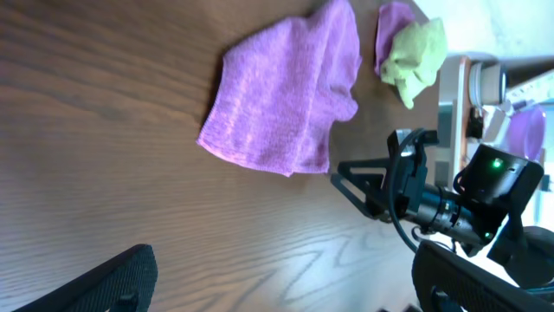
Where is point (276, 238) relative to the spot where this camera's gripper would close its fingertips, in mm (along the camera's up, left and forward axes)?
(-74, 3, 274)

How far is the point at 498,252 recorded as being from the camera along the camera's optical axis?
31.8cm

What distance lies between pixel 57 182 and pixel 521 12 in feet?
3.75

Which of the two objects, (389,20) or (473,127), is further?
(473,127)

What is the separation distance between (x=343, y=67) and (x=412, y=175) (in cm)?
20.1

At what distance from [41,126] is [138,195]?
85mm

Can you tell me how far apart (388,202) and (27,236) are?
0.33 meters

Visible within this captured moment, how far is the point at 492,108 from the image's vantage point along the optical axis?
1.17m

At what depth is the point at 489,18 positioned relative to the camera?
2.769 feet

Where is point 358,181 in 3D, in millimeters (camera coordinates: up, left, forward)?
(-32, -101, 361)

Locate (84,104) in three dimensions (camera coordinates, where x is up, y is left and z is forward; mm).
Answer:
(39, 146, 208)

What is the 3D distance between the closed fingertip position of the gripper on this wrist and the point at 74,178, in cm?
18.8

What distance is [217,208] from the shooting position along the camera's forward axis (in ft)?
0.98

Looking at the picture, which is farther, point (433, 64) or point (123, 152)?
point (433, 64)

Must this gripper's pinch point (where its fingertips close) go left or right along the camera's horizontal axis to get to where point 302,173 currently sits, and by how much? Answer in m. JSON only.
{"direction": "right", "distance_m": 0.033}

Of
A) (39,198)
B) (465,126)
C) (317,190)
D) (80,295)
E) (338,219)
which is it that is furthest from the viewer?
(465,126)

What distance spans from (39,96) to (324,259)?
411 mm

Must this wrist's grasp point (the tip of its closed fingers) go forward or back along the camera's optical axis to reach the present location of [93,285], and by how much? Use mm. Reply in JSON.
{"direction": "back", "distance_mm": 28}

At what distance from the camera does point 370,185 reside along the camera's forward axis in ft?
1.17

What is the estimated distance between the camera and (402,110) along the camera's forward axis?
66.6 cm

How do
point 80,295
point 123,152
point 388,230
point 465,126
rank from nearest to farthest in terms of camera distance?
point 80,295 < point 123,152 < point 388,230 < point 465,126

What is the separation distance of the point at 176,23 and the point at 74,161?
146mm

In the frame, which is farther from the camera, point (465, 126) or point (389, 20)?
point (465, 126)

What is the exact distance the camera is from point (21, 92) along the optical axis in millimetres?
183

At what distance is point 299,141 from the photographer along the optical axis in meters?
0.34

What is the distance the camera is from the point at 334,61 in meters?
0.41

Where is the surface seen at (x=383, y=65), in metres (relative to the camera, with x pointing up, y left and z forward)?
(0.172, -0.196, 0.527)
